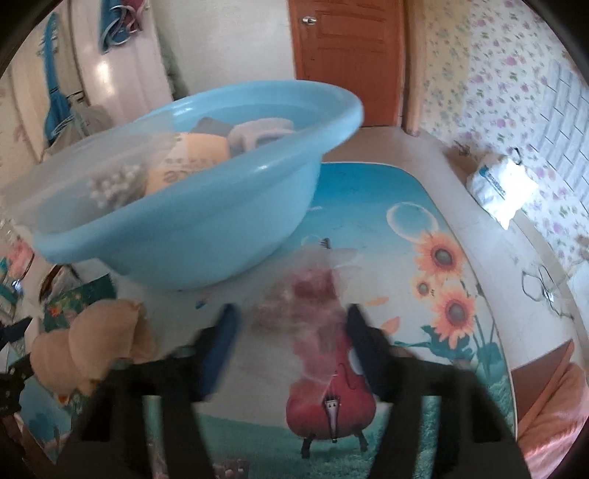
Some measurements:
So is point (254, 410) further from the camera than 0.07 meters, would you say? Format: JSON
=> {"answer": true}
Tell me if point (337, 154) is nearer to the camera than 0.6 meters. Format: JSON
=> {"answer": false}
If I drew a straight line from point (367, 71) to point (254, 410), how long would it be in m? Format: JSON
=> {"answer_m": 1.857}
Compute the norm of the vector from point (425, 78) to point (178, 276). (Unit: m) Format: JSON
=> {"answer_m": 1.962}
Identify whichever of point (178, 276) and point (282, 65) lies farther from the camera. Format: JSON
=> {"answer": "point (282, 65)"}
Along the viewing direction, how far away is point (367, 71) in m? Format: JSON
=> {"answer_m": 1.204}
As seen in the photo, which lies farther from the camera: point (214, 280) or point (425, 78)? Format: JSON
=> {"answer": "point (425, 78)"}
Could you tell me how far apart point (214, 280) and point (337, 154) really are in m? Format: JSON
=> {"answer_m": 1.364}
